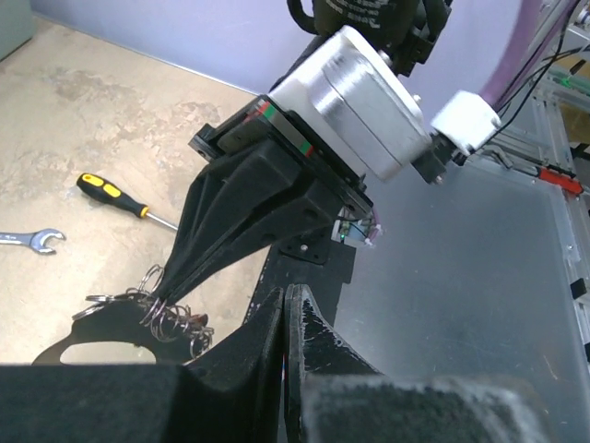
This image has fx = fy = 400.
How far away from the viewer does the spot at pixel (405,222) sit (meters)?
It's roughly 0.660 meters from the lens.
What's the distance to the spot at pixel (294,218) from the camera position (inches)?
That's 7.7 inches.
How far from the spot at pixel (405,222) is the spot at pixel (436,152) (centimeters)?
Roughly 53.4 centimeters in a straight line.
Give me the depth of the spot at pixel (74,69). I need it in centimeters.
I'd say 70.9 centimeters.
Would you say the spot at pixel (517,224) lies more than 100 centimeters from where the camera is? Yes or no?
No
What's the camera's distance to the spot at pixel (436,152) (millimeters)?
Depth: 144 millimeters.
